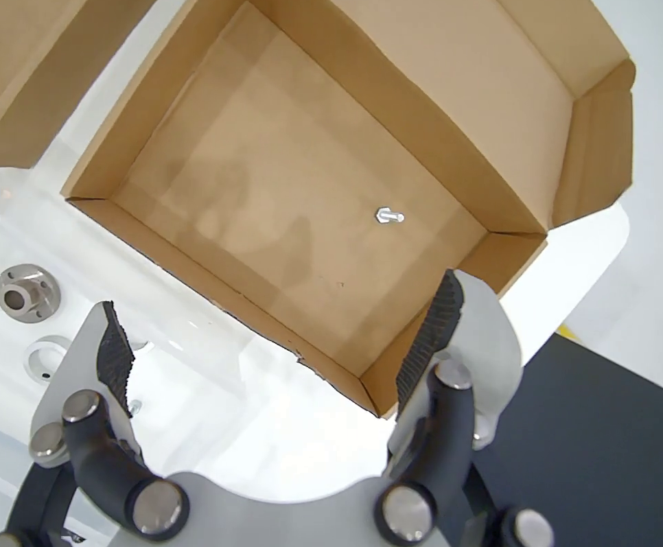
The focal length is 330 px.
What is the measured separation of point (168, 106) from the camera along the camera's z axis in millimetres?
259

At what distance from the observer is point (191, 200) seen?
28.4 cm

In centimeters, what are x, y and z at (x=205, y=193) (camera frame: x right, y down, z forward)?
(-11.5, -7.1, 28.5)

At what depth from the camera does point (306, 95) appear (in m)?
0.287

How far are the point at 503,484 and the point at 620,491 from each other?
918 millimetres

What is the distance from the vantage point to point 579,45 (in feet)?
1.173

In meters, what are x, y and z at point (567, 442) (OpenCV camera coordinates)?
(0.574, 0.411, 0.825)

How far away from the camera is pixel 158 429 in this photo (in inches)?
12.87

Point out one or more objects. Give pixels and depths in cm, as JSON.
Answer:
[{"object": "small bolt", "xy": [391, 215], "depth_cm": 32.0}]

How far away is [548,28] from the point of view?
350 mm

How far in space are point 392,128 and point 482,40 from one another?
11.3 centimetres

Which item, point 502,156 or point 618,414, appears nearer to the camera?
point 502,156

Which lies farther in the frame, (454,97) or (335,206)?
(335,206)

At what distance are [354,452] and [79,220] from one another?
0.383m

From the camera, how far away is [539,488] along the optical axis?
799 millimetres

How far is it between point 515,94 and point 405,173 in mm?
118

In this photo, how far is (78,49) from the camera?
0.209 metres
